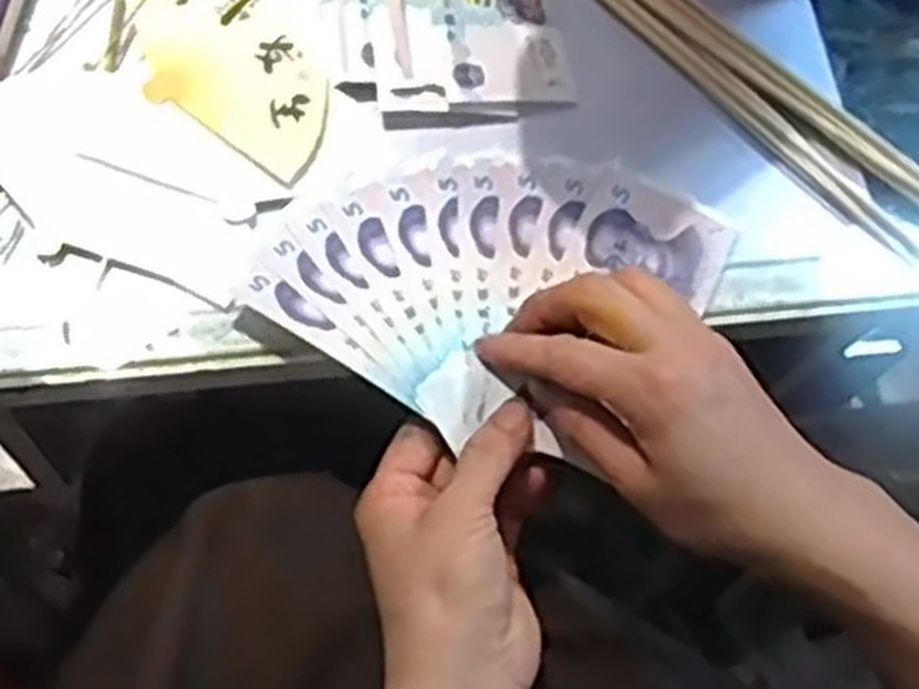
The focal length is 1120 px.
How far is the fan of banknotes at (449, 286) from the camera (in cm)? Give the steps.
Endpoints: (238, 302), (732, 235)
Actual size: about 20.5 cm
Size in the image = sqrt((732 - 238)^2 + (302 - 235)^2) = 499 px
Depth = focal length * actual size / size in the image = 1120 * 20.5 / 499 = 46.0 cm
